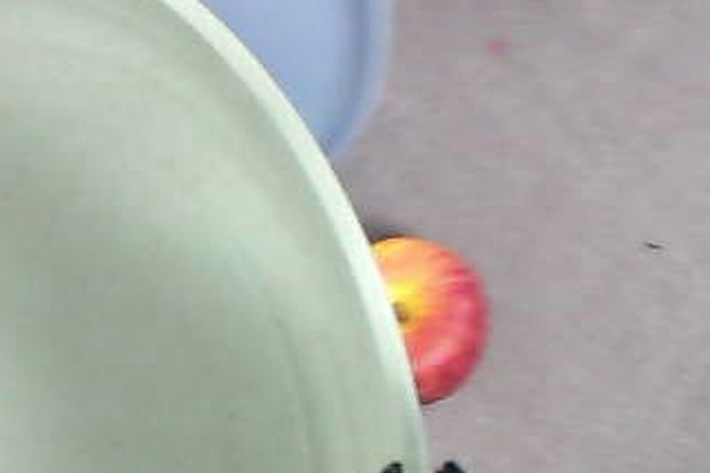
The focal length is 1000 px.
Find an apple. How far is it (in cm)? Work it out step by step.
Location: (436, 292)
Edges: (418, 240), (463, 381)
Apparent size = sqrt((463 - 418)^2 + (381 - 240)^2) = 148 px
Actual size ≈ 6.4 cm
Distance = focal length * actual size / apparent size = 1000 * 6.4 / 148 = 43.2 cm
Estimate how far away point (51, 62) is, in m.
0.16
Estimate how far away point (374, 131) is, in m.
0.52
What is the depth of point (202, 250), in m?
0.16
